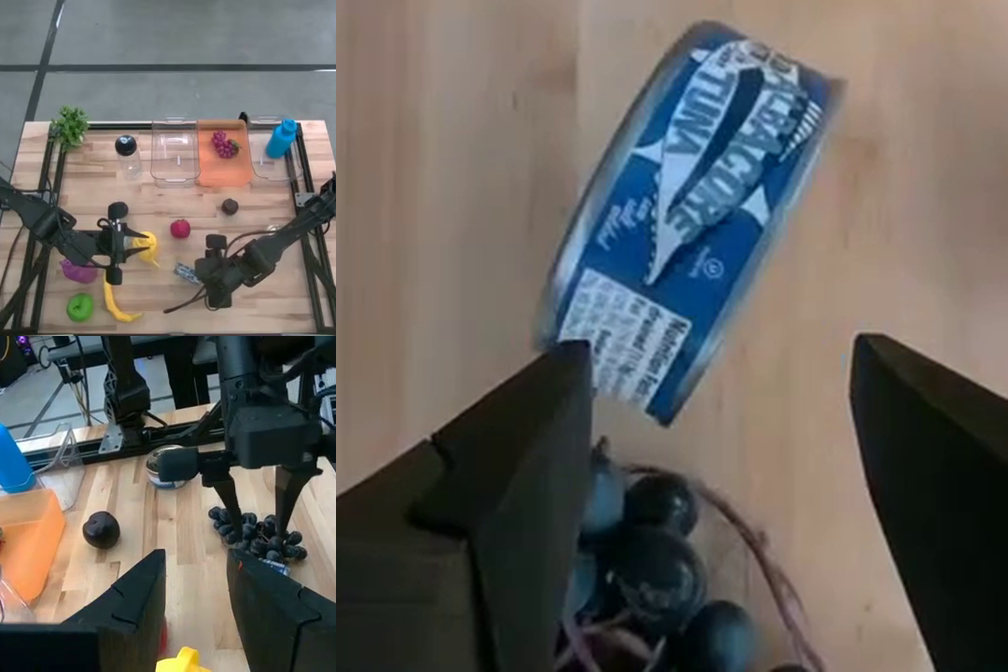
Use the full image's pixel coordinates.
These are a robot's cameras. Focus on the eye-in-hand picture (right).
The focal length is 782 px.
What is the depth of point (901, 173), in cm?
22.6
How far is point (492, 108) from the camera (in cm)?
22.2
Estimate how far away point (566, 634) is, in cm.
17.5
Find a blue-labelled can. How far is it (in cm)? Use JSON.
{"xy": [688, 218], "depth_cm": 13.6}
